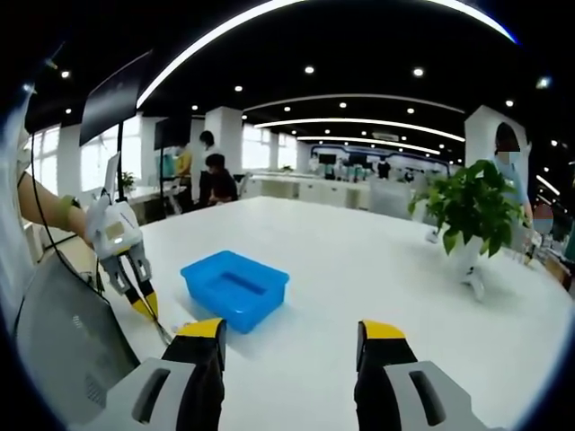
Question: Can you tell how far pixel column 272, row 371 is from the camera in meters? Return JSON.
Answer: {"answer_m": 0.19}

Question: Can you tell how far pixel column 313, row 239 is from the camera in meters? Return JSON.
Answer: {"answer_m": 0.63}

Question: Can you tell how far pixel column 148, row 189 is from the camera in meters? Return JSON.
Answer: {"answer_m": 2.08}

